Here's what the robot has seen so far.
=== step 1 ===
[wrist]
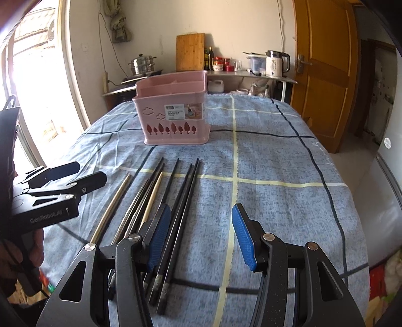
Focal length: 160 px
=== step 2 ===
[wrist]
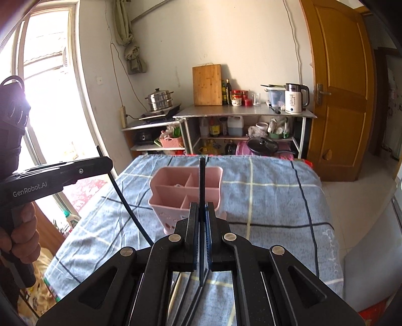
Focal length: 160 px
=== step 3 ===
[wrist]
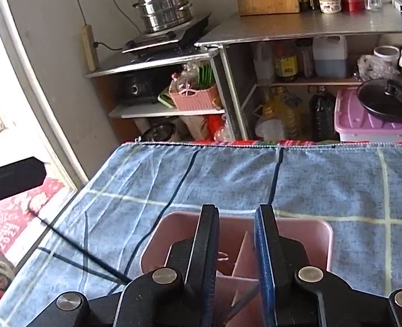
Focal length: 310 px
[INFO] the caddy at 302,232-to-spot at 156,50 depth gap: 41.9 in
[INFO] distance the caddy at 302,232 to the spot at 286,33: 38.9 in
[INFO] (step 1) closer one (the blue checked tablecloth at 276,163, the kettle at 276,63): the blue checked tablecloth
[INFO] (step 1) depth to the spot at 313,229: 6.0 in
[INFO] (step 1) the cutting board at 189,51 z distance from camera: 49.6 in
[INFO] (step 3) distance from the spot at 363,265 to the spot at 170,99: 49.5 in
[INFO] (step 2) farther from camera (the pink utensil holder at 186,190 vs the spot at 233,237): the pink utensil holder at 186,190
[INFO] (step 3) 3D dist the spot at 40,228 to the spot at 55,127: 20.6 in
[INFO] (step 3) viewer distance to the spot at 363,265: 12.3 in
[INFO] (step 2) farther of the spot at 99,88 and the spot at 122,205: the spot at 99,88
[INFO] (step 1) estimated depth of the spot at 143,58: 45.1 in
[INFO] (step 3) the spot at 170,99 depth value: 57.2 in
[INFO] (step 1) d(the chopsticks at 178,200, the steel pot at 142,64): 60.1 in
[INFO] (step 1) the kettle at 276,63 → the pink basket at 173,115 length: 44.6 in
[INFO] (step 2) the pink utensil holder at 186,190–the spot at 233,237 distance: 9.4 in
